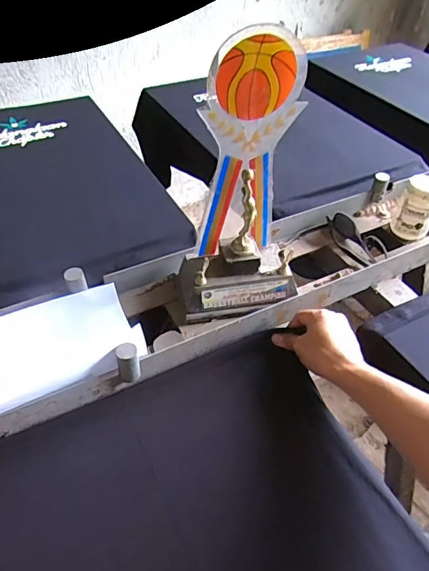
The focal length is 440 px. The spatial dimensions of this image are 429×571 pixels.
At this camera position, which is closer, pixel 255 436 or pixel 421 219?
pixel 255 436

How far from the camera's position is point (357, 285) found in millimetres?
648

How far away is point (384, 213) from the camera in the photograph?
0.810 metres

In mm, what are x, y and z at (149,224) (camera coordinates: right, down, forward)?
(-116, -109, 780)

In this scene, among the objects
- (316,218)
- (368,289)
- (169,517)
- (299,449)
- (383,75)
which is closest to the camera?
(169,517)

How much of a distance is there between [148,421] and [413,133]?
1.059 metres

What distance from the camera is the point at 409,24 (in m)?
2.079

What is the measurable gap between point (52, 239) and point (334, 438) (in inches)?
21.34

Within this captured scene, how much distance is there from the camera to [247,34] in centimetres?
43.3

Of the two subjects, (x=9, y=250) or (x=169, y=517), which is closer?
(x=169, y=517)

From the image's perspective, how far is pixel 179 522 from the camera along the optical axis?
424mm

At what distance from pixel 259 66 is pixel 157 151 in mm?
865

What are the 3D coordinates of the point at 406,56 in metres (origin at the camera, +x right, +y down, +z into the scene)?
(0.622, -0.745, 1.417)

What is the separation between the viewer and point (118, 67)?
5.986 feet

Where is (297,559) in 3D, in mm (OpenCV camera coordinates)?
(78, 258, 411)

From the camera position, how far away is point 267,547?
416mm

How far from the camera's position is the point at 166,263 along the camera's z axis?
668 millimetres

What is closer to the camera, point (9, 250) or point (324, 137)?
point (9, 250)

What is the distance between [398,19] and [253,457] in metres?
2.361

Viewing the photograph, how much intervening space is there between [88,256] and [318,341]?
0.407 m

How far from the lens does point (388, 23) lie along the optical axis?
7.043 feet

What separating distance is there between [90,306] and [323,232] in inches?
16.16

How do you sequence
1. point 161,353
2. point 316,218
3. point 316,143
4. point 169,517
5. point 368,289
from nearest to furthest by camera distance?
1. point 169,517
2. point 161,353
3. point 368,289
4. point 316,218
5. point 316,143
